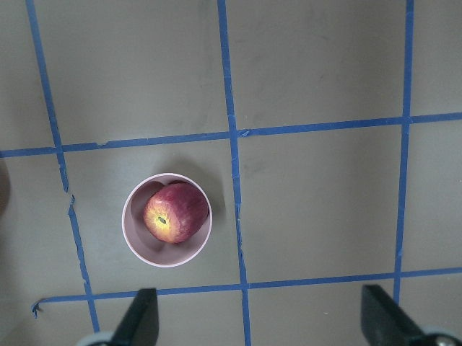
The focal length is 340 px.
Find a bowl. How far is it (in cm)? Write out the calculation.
Position in the image: (156, 252)
Opposite edges: (167, 173), (167, 267)
Size in the image = 267 - 173 = 94 px
True size ≈ 13.0 cm
Distance = focal length × true size / size in the image = 340 × 13.0 / 94 = 47.0 cm
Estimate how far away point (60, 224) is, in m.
0.495
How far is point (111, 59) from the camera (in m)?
0.436
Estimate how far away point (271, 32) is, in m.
0.427
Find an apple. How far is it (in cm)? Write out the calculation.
Position in the image: (175, 213)
Opposite edges: (151, 232), (201, 192)
Size in the image = √((201 - 151)² + (232 - 192)²) = 64 px
True size ≈ 8.4 cm
Distance = focal length × true size / size in the image = 340 × 8.4 / 64 = 44.6 cm
